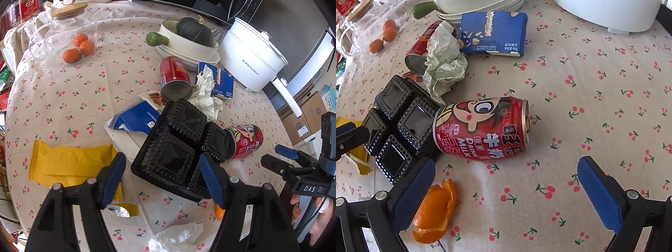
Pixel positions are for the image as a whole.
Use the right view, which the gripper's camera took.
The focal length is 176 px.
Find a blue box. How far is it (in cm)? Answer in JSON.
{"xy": [493, 33], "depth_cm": 21.2}
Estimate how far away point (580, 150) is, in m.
0.158
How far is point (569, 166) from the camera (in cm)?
15.2
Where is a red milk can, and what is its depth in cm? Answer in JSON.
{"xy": [483, 129], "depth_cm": 13.9}
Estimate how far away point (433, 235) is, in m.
0.128
